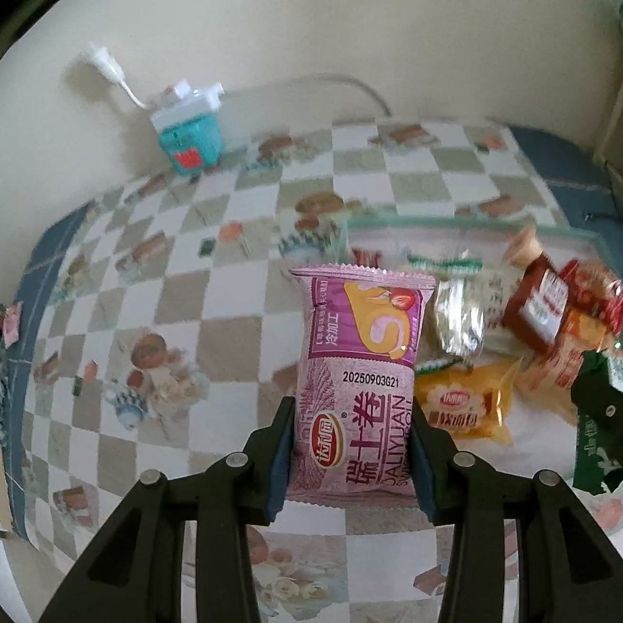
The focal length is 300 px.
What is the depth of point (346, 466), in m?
0.09
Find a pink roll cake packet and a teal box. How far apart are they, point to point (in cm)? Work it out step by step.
Pink roll cake packet: at (362, 314), depth ≈ 10.3 cm
Teal box: at (192, 144), depth ≈ 31.7 cm
Offset across the image ≈ 34.5 cm
Depth offset = 31.7 − 10.3 = 21.4 cm
Total distance = √(offset across the image² + depth offset²) = √(34.5² + 21.4²) = 40.6 cm
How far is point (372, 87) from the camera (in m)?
0.34
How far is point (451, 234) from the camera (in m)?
0.26
